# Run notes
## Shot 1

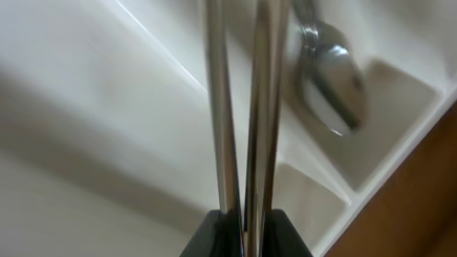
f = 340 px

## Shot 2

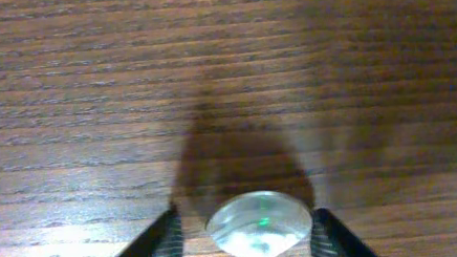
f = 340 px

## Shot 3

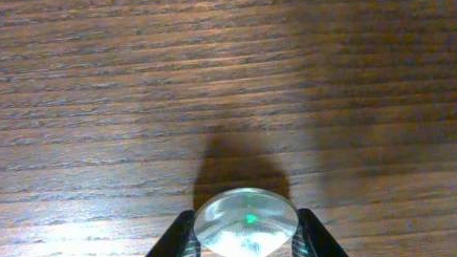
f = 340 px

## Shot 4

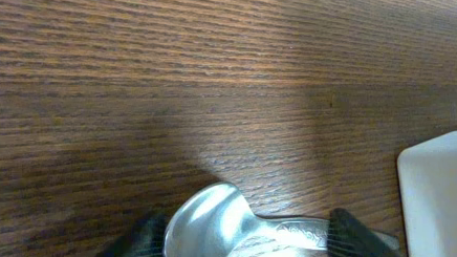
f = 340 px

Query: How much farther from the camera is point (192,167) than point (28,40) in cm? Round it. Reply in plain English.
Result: Point (192,167) is farther from the camera than point (28,40) by 2 cm.
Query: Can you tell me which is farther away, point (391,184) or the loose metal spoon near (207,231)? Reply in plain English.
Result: Comparing the loose metal spoon near (207,231) and point (391,184), the more distant object is point (391,184).
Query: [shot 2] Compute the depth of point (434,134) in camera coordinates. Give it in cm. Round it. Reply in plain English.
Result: The estimated depth of point (434,134) from the camera is 9 cm.
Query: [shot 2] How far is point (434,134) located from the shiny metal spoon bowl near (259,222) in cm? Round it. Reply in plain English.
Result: Straight-line distance, point (434,134) to the shiny metal spoon bowl near (259,222): 5 cm.
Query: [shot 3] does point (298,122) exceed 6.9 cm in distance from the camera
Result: yes
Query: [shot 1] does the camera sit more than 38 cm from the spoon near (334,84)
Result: no
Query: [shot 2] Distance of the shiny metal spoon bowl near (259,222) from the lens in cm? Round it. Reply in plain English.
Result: The shiny metal spoon bowl near (259,222) lies at roughly 9 cm from the camera.
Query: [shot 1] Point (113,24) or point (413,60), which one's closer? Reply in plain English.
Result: In the comparison between point (413,60) and point (113,24), the closer to the camera is point (113,24).
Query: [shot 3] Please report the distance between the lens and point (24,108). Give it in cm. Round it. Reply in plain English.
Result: The camera is separated from point (24,108) by 9 cm.
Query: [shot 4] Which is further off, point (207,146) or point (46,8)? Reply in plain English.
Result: Checking point (207,146) against point (46,8), the farther from the camera turns out to be point (207,146).
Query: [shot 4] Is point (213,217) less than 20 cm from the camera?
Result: yes
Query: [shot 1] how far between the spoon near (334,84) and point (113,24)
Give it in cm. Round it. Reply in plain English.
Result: The actual distance between the spoon near (334,84) and point (113,24) is close to 13 cm.
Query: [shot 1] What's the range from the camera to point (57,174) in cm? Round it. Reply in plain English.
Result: From the lens, point (57,174) is about 16 cm away.
